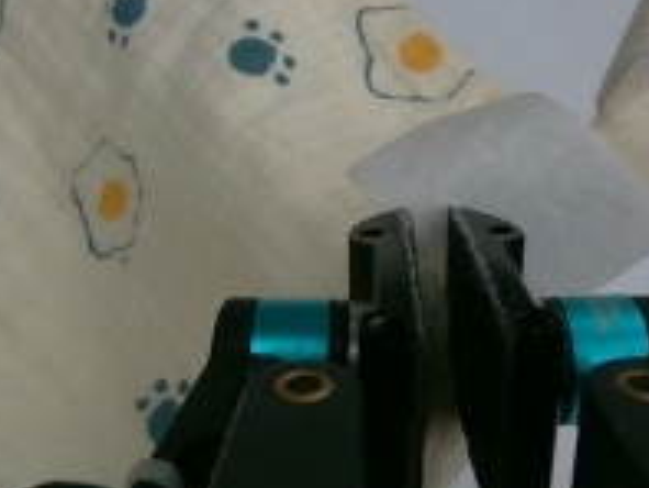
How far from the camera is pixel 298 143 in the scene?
0.424ft

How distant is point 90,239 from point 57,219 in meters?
0.011

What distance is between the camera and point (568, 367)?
0.243ft

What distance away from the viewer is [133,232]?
164 millimetres

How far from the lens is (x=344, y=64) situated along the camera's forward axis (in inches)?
5.50

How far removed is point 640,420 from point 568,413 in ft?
0.045

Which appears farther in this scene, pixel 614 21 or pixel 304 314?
pixel 614 21

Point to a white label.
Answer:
[515,183]

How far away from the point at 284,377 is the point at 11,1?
6.94 inches

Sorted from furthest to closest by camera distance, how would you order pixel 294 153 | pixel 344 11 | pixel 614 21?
pixel 614 21 > pixel 344 11 > pixel 294 153

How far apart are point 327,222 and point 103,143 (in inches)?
2.97

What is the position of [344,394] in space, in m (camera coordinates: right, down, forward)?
(0.002, 0.013, 0.063)

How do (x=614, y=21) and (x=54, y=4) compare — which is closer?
(x=54, y=4)

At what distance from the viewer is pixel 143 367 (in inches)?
6.46

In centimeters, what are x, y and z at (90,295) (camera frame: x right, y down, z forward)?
(-5.5, 1.2, 17.2)

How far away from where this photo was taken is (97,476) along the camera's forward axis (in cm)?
15.0

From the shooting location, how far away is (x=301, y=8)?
5.78 inches

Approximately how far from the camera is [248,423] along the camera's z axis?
0.198 ft
